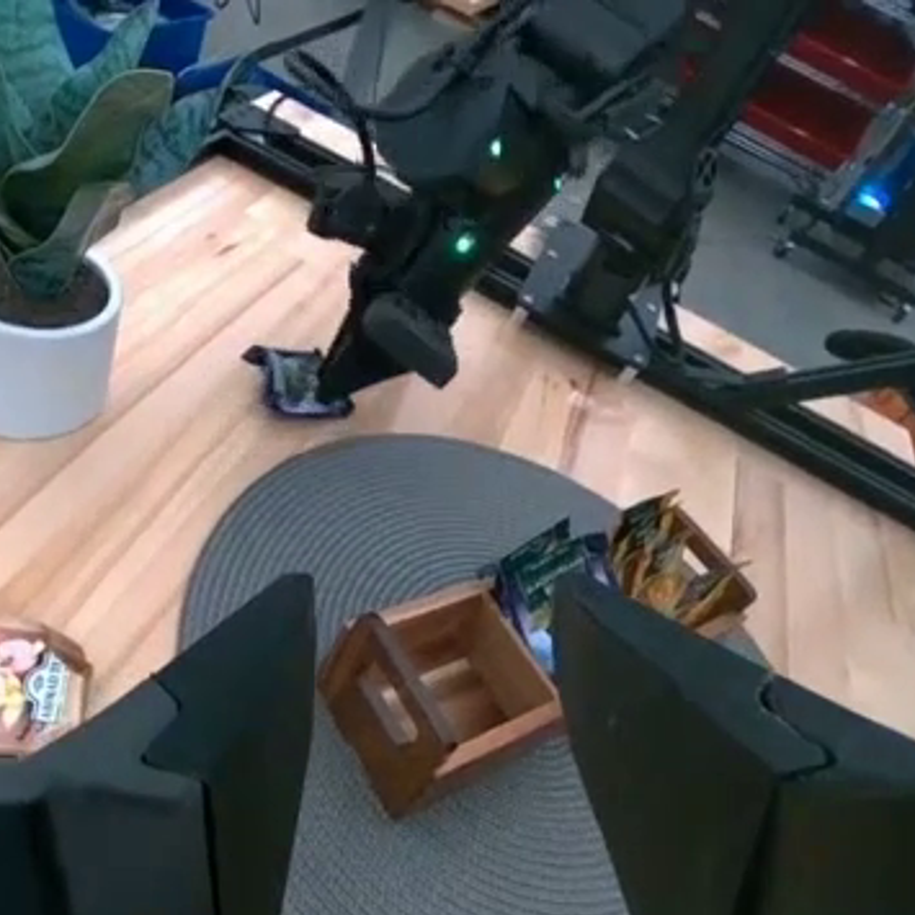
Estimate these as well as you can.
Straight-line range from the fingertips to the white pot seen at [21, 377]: 0.370 metres.
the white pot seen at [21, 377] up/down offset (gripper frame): Down by 0.044 metres.
